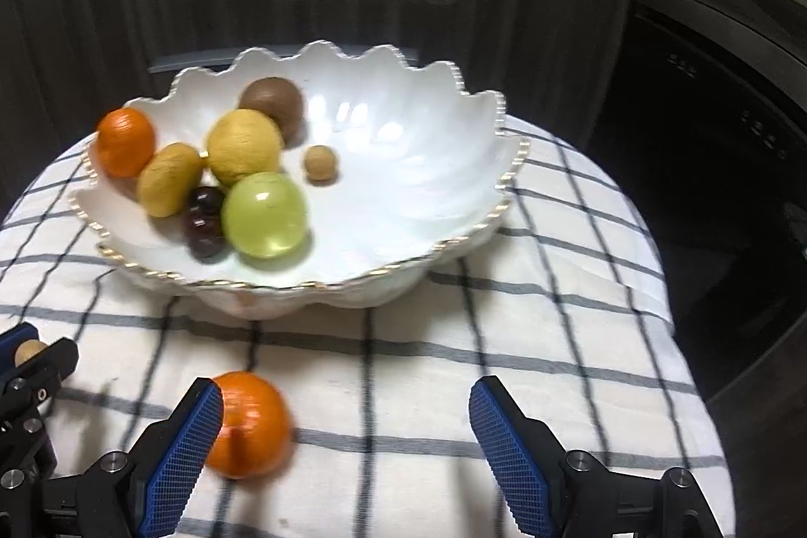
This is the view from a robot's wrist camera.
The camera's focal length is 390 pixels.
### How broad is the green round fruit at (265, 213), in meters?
About 0.049 m.

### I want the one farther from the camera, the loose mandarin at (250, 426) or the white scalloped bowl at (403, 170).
The white scalloped bowl, I'd say.

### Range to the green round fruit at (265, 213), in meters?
Approximately 0.201 m.

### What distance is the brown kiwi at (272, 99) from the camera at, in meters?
Somewhere near 0.277 m.

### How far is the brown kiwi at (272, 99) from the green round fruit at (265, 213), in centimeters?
Roughly 13.0 cm in a straight line.

